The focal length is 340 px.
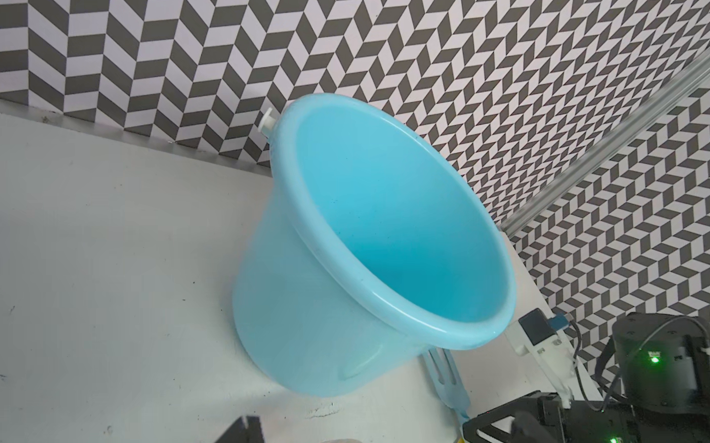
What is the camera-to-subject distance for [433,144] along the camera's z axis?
22.80 inches

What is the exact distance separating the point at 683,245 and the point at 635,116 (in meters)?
0.253

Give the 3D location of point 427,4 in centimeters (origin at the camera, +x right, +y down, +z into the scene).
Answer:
(8.4, -23.1, 39.2)

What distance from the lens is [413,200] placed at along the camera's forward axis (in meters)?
0.369

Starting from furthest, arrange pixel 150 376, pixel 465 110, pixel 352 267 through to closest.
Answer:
pixel 465 110
pixel 150 376
pixel 352 267

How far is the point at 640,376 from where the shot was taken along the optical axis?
10.24 inches

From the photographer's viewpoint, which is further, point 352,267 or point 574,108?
point 574,108

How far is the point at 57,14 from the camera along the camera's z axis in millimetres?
303

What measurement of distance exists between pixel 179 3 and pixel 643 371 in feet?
1.606

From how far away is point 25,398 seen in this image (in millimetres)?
220

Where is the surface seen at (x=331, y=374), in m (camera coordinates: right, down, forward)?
(-0.019, 0.115, 0.275)

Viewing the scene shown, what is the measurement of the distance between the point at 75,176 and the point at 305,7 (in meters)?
0.269

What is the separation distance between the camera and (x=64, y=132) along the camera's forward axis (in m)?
0.338

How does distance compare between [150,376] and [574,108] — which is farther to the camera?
[574,108]

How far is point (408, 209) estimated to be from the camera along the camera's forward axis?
37.3cm

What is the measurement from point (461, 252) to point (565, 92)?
0.423m

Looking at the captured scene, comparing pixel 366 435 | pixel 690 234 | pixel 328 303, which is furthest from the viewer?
pixel 690 234

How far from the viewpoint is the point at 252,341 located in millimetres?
284

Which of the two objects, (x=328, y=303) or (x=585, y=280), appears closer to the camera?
(x=328, y=303)

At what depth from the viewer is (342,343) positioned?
23.9 centimetres

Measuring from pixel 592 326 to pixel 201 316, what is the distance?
78.0 cm

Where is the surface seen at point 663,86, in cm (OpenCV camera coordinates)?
(59.5, -24.6, 65.3)

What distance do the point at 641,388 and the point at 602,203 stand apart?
58.9 cm
